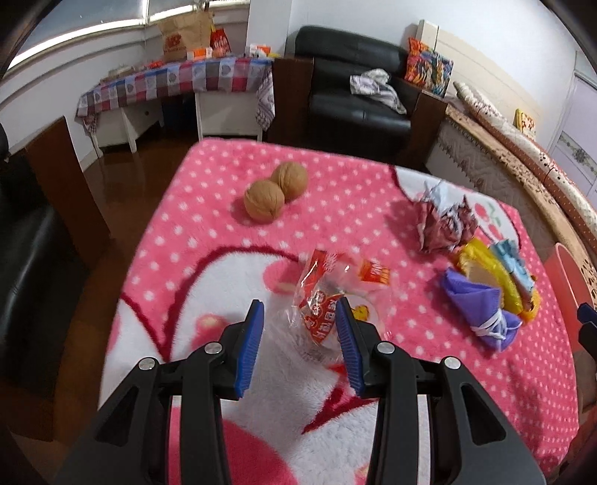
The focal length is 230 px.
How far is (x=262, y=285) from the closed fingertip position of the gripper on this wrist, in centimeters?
3.2

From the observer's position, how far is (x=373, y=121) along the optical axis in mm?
968

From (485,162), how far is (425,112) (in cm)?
41.4

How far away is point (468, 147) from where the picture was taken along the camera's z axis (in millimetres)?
790

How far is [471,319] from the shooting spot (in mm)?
139

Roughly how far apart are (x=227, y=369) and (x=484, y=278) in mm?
216

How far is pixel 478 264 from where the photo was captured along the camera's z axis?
6.54 inches

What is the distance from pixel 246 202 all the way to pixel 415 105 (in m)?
1.166

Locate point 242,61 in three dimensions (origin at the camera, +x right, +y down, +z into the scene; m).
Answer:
(-0.265, -0.856, 0.787)

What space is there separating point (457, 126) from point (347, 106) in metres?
0.581

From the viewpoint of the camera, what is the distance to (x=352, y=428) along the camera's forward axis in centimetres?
9.7

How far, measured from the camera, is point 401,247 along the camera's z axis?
0.190 metres

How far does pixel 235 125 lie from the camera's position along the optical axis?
1.100 metres

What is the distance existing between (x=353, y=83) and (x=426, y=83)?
582mm

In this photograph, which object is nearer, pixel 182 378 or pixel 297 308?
pixel 182 378

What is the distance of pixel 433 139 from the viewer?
1011mm

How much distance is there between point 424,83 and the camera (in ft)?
3.497

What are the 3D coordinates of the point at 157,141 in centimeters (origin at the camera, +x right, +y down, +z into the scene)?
(-95.7, -70.7, 121.5)

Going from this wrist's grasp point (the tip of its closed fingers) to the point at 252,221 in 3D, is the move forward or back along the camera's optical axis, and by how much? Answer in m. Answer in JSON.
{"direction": "forward", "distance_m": 0.054}

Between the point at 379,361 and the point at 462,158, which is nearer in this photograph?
the point at 379,361

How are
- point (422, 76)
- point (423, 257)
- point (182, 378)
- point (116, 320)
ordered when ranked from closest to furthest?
point (182, 378)
point (116, 320)
point (423, 257)
point (422, 76)

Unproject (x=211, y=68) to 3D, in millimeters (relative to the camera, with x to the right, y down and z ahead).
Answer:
(-424, -854, 798)

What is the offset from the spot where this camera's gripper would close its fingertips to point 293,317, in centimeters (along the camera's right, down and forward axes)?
(-0.3, 1.0, 0.9)

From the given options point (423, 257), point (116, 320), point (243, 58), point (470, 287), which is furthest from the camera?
point (243, 58)

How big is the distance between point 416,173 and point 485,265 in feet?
0.496

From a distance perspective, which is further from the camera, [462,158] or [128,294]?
[462,158]

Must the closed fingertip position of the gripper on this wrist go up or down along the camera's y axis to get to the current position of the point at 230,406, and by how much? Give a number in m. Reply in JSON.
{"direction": "down", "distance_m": 0.053}
